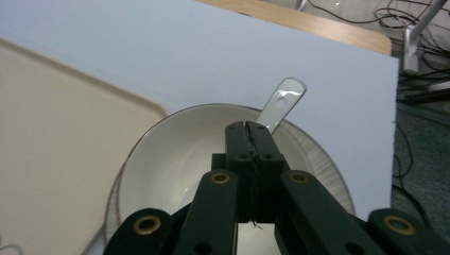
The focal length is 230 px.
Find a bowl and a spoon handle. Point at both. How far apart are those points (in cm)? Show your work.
Bowl: at (175, 154), depth ≈ 17.4 cm
Spoon handle: at (283, 101), depth ≈ 15.8 cm
Gap across the image ≈ 8.7 cm
Depth gap = 17.4 − 15.8 = 1.6 cm
Straight-line distance = √(gap across the image² + depth gap²) = √(8.7² + 1.6²) = 8.8 cm
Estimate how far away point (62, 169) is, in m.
0.211
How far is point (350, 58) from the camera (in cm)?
31.9
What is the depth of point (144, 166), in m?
0.153
